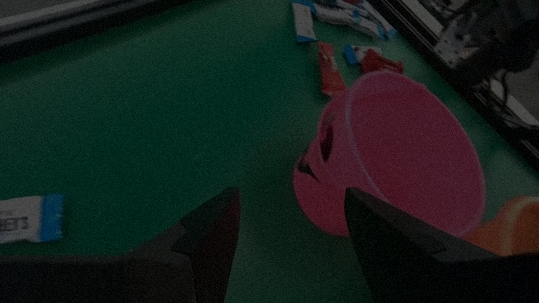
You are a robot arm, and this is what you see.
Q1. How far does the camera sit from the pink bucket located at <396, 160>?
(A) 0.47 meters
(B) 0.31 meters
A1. B

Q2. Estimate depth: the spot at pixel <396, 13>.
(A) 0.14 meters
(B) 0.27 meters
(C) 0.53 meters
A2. C

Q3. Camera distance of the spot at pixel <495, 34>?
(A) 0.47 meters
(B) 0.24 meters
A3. A

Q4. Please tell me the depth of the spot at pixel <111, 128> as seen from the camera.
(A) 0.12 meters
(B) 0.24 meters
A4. B

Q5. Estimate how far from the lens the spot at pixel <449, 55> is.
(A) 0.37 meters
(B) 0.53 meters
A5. B

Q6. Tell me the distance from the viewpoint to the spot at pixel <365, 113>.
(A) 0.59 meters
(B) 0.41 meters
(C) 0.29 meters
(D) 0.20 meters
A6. C

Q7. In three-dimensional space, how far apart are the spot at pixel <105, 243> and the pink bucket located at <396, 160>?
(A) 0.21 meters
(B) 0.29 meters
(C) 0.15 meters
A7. B

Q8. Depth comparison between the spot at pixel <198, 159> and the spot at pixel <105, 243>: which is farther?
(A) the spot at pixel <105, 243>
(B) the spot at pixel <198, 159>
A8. B

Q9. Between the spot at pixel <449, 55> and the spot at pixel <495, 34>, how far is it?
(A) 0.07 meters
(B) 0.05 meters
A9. A

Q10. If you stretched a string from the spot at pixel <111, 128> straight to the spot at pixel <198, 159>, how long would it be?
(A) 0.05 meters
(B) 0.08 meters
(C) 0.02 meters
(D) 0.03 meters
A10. B

